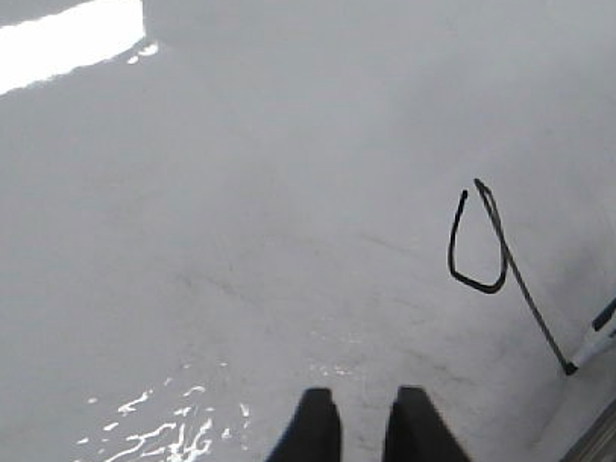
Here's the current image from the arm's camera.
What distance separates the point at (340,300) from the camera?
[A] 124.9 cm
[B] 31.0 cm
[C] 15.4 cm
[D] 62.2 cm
[B] 31.0 cm
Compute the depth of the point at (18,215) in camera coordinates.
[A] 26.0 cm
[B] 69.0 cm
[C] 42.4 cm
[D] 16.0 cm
[A] 26.0 cm
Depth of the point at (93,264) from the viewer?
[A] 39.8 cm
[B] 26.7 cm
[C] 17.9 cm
[B] 26.7 cm
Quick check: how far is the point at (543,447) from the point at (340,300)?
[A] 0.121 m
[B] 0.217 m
[A] 0.121 m
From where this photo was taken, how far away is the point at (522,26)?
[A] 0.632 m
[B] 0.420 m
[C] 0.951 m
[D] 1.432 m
[B] 0.420 m
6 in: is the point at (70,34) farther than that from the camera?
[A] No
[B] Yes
[B] Yes
